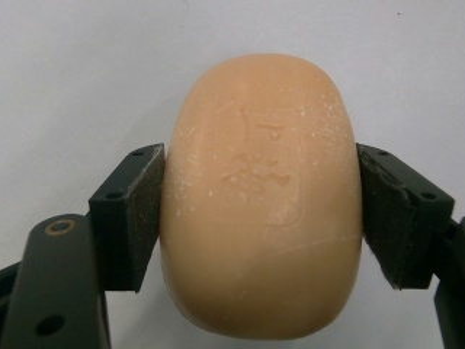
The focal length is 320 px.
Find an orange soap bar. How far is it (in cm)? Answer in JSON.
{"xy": [260, 220], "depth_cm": 7.6}
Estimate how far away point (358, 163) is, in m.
0.094
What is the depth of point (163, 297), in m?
0.130
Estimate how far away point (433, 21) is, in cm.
15.6
